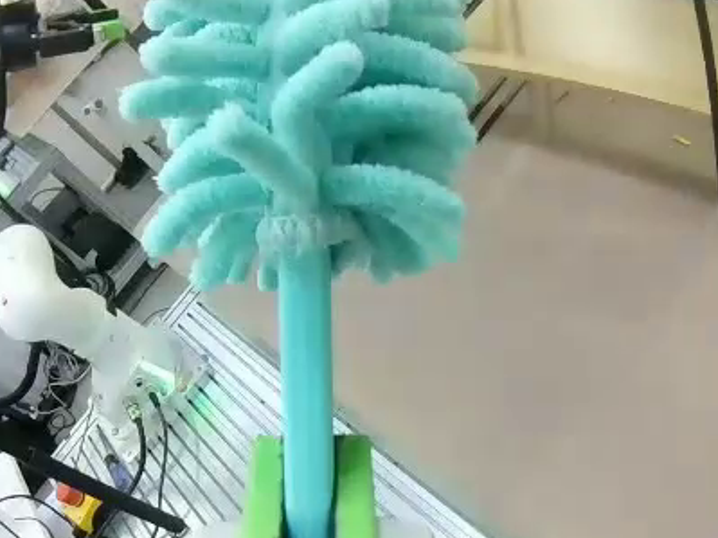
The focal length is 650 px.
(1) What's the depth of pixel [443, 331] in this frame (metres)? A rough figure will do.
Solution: 0.73 m
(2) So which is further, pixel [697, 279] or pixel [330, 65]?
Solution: pixel [697, 279]
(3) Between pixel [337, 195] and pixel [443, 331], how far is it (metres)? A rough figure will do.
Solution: 0.63 m
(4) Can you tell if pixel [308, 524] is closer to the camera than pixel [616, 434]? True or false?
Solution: true
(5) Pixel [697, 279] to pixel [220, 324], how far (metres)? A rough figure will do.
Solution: 0.67 m
